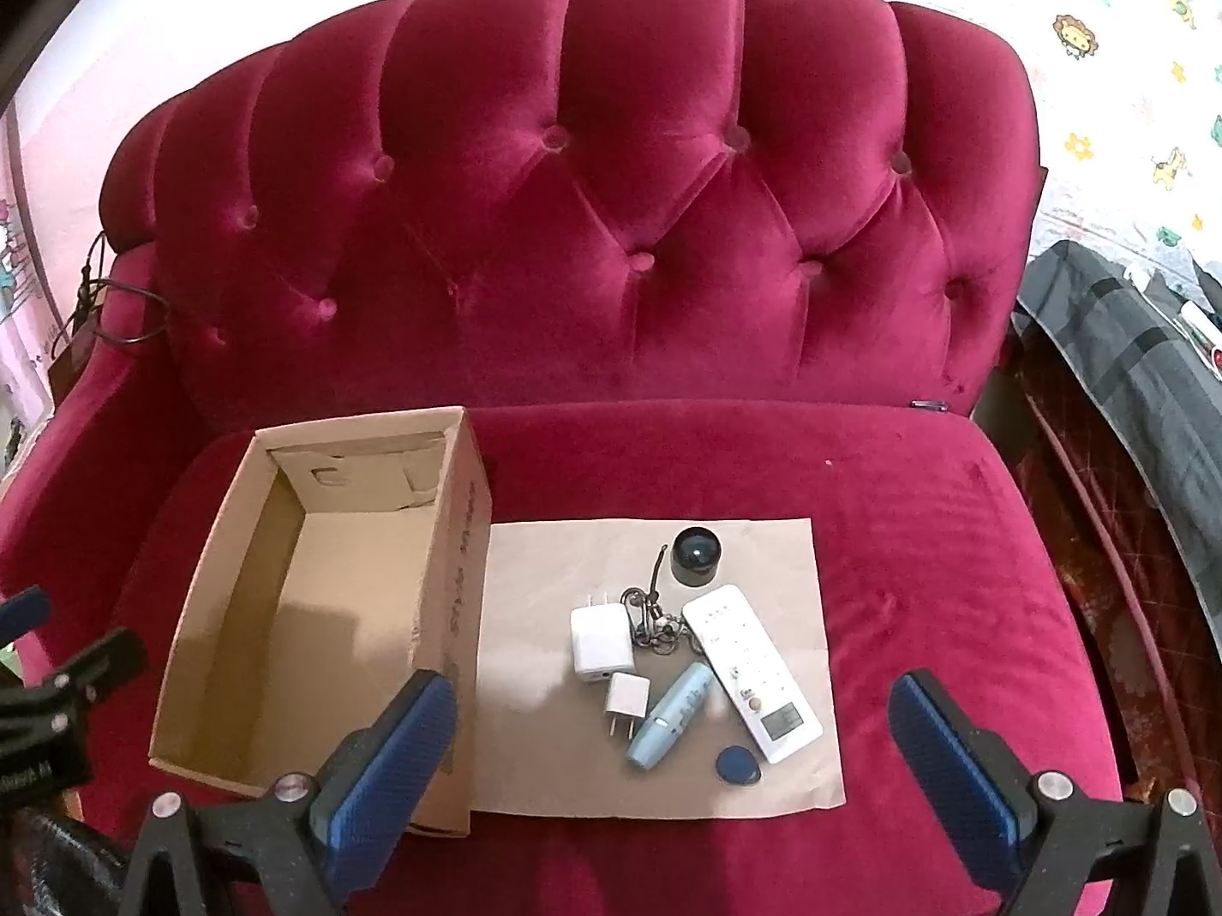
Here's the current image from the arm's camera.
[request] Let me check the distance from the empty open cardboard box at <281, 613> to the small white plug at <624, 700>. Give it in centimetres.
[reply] Approx. 32.6cm.
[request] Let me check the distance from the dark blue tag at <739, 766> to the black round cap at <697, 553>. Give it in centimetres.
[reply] Approx. 16.1cm.
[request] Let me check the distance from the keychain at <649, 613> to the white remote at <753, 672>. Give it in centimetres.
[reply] Approx. 9.2cm.
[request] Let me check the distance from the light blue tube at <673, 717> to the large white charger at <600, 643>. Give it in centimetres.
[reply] Approx. 7.3cm.
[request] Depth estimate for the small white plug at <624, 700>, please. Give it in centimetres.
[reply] Approx. 34.4cm.
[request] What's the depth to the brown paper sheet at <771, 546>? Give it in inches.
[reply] Approx. 17.4in.
